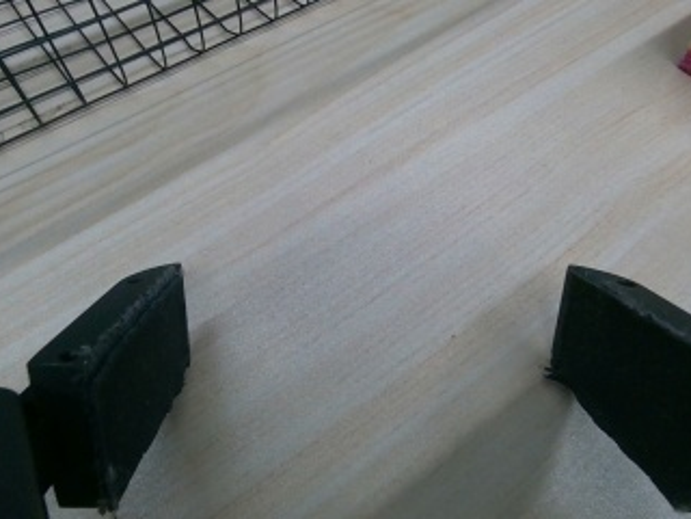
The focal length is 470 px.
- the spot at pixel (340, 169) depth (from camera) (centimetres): 13.1
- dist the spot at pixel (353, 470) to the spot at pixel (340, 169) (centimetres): 7.7
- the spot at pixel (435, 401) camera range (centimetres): 10.3
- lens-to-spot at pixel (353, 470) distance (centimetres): 9.6
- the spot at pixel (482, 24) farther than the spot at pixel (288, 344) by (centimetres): 5.4
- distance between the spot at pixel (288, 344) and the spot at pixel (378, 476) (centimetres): 3.4
